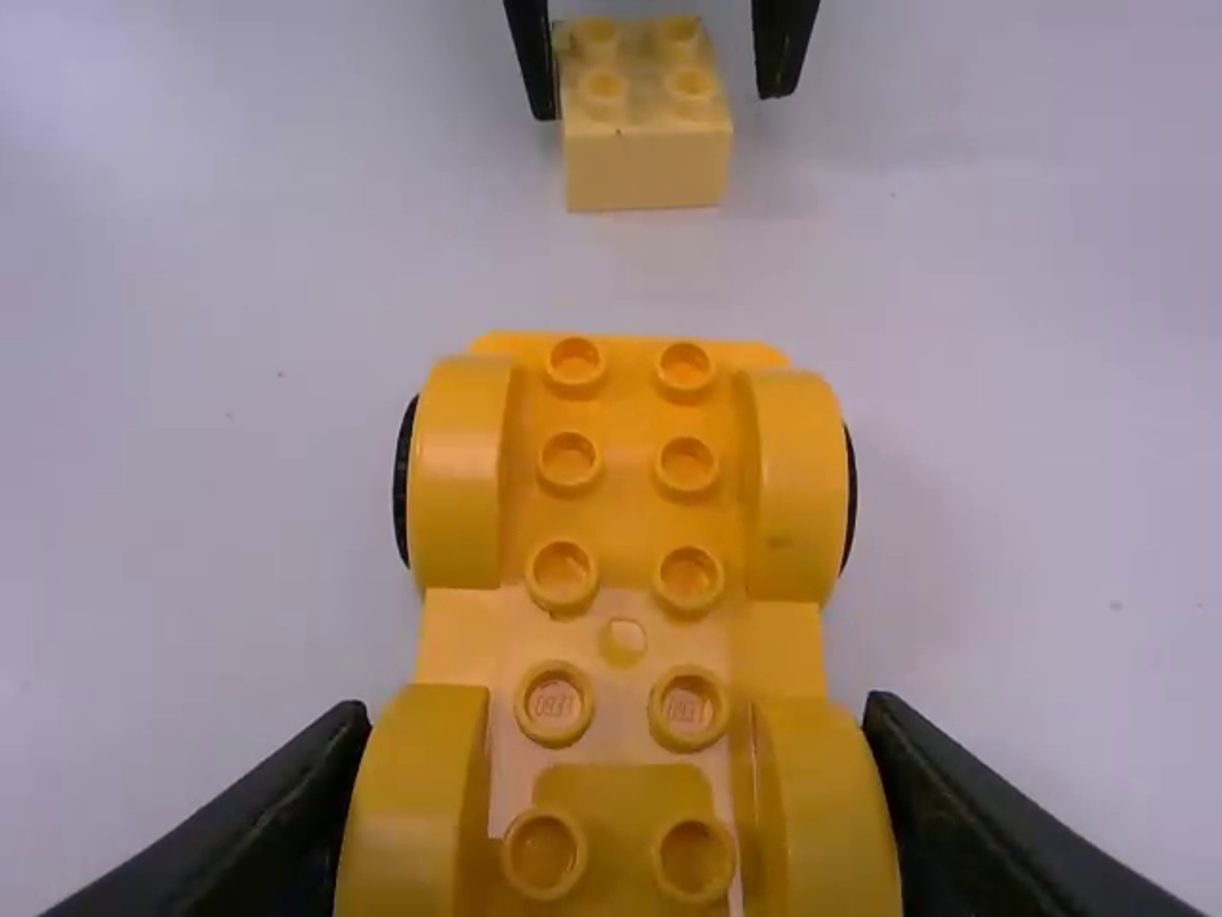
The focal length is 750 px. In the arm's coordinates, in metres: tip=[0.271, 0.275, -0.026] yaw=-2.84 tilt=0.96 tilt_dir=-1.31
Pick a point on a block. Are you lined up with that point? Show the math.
Block: pixel (646, 123)
Spot straight below the gripper: (618, 741)
Error right in the picture ≈ 0.006 m
Error up in the picture ≈ 0.109 m
Picture right, in the arm's axes = (cos(yaw), sin(yaw)) = (cos(-2.84), sin(-2.84)) = (-0.955, -0.297)
Picture up, in the arm's axes = (-sin(yaw), cos(yaw)) = (0.297, -0.955)
Move = error right · picture right + error up · picture up = 0.006 · (-0.955, -0.297) + 0.109 · (0.297, -0.955) = (0.027, -0.106) m
New position = tip + move = (0.271, 0.275) + (0.027, -0.106) = (0.298, 0.169) m
Distance to move = √(0.027² + (-0.106)²) = 0.109 m
Lined up (within 0.02 m)? 0.109 ≥ 0.02, so no
